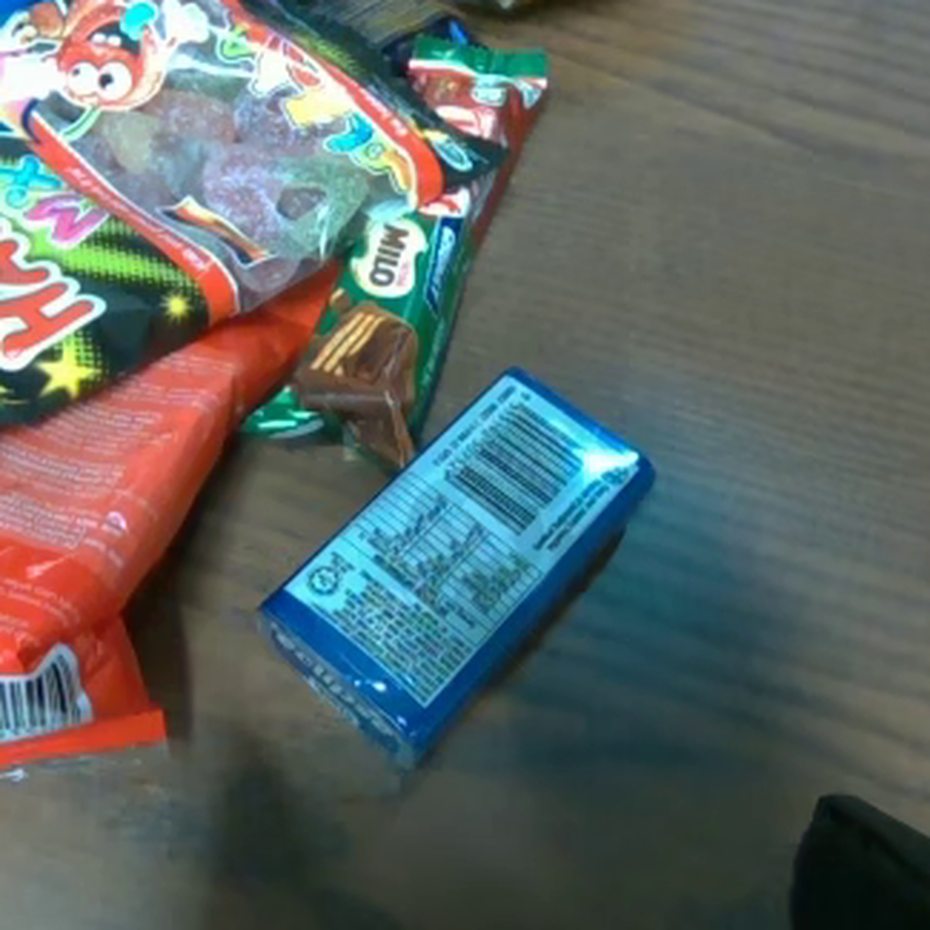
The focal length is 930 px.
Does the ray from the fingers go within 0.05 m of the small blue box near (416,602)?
Yes
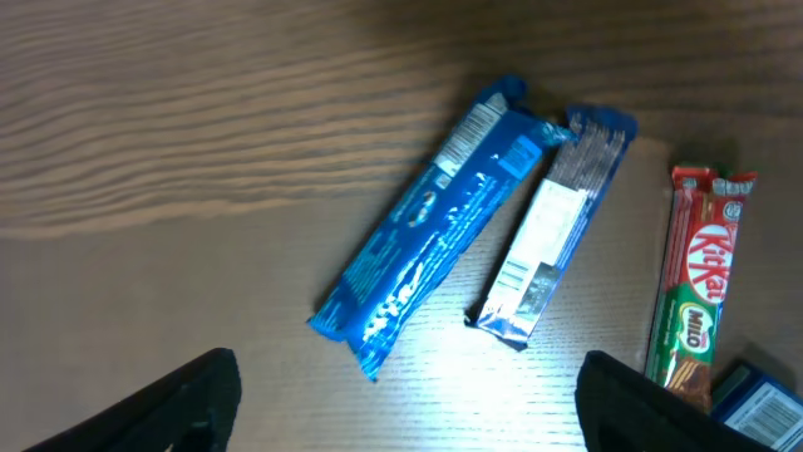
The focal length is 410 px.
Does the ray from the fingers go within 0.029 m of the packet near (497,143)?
No
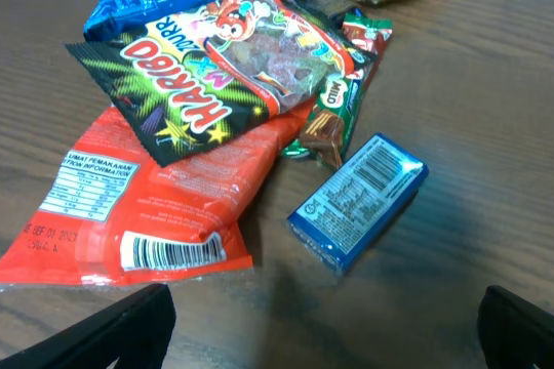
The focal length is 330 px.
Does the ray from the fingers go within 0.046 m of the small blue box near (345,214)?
Yes
